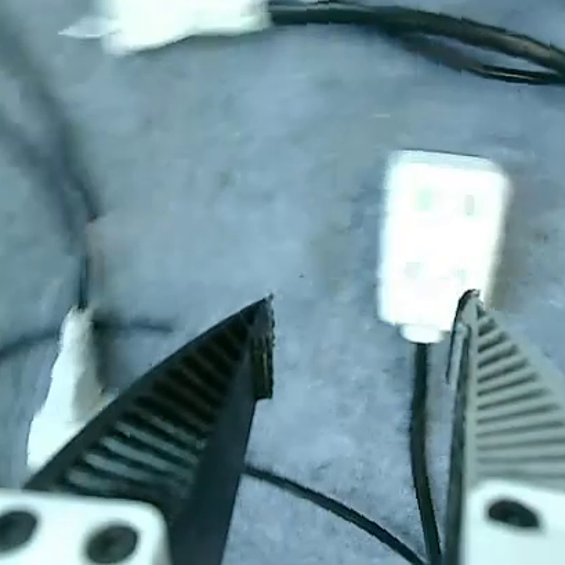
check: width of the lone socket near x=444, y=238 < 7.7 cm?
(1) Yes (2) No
1
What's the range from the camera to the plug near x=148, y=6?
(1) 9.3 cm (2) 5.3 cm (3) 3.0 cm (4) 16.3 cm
4
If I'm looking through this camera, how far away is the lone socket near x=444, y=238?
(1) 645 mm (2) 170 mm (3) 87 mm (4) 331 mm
2
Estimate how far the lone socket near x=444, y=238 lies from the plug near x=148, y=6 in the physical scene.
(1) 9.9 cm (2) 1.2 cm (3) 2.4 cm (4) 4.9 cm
1
